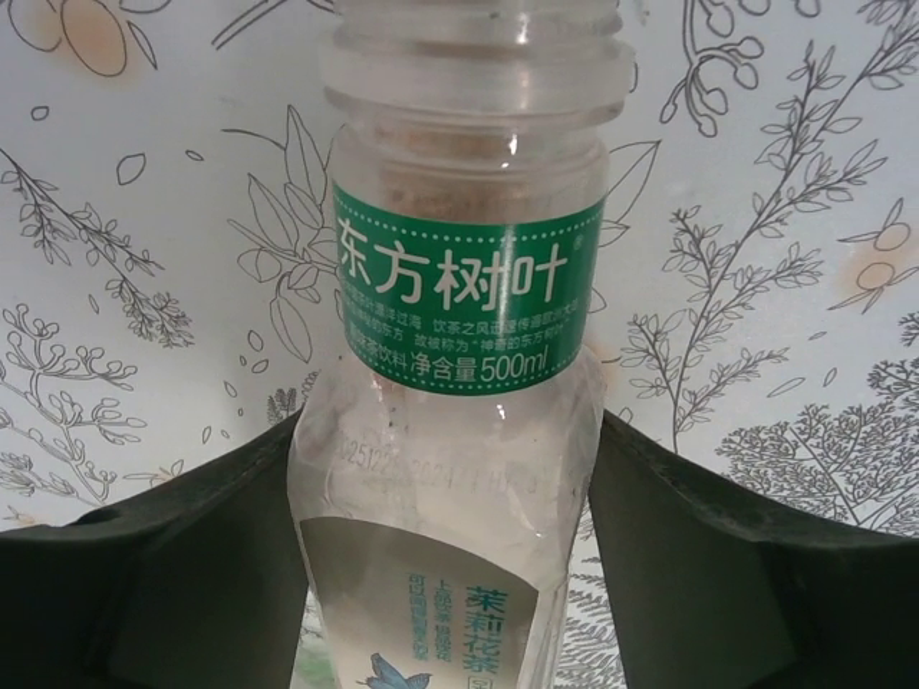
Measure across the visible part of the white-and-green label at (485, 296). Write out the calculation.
Physical span ≈ 4.2 cm
Edges: (342, 288), (589, 302)
Apparent span = sqrt((589 - 342)^2 + (302 - 288)^2) = 247 px
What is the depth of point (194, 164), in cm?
11.3
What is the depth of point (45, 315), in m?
0.14
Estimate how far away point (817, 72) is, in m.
0.09
